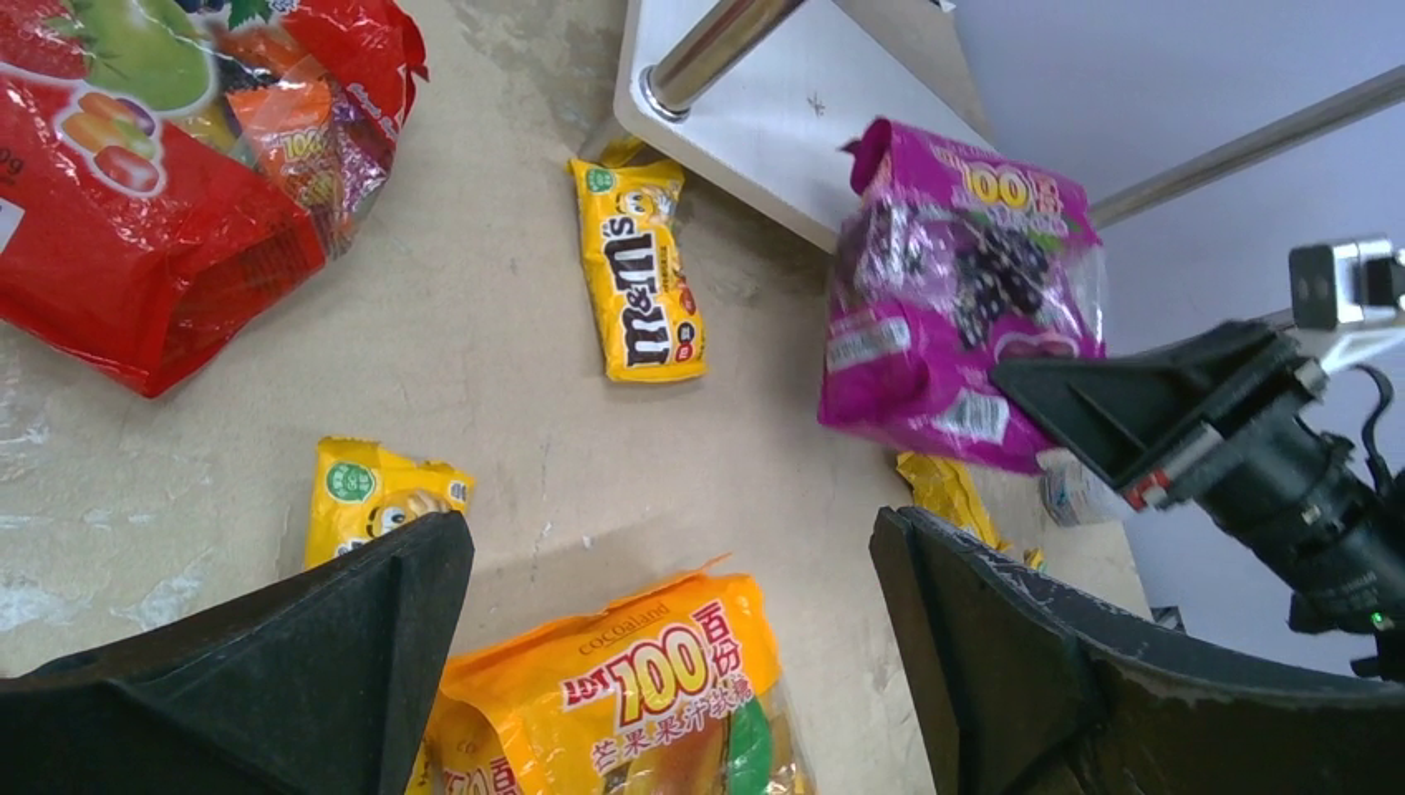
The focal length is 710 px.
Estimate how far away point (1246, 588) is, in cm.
69.9
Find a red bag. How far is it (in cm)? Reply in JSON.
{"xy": [202, 123], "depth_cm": 21.8}
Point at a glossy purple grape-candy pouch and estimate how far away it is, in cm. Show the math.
Pixel: (968, 269)
Edge pixels: (949, 456), (989, 152)
Size in pixels = √((989 − 949)² + (456 − 152)²) = 307 px
Actual size ≈ 15.5 cm
Depth = focal length × actual size ÷ size in pixels = 710 × 15.5 ÷ 307 = 35.8 cm
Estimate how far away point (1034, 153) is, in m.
0.802
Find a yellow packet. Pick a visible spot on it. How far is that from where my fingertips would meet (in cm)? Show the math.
Where the fingertips would meet: pixel (675, 524), depth ≈ 14.8 cm
Yellow packet: pixel (642, 297), depth ≈ 36.3 cm
Forward = object depth − fingertip depth = 36.3 − 14.8 = 21.5 cm
Right of the fingertips ≈ -2.8 cm
Down from the fingertips ≈ -7.9 cm
Total distance = √(forward² + right² + down²) = √(21.5² + (-2.8)² + (-7.9)²) = 23.1 cm
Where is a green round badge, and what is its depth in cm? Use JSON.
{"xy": [348, 476], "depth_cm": 24.7}
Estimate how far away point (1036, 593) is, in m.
0.094
